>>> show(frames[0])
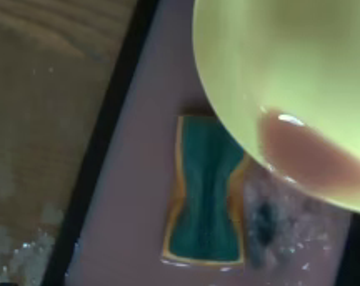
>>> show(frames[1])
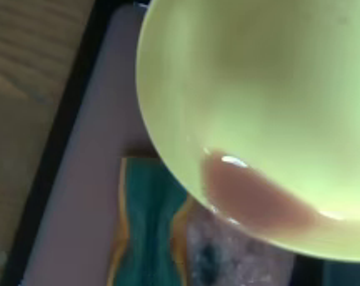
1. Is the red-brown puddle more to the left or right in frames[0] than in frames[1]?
Right
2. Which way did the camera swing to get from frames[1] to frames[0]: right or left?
Left
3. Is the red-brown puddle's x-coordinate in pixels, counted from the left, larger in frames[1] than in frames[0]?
No
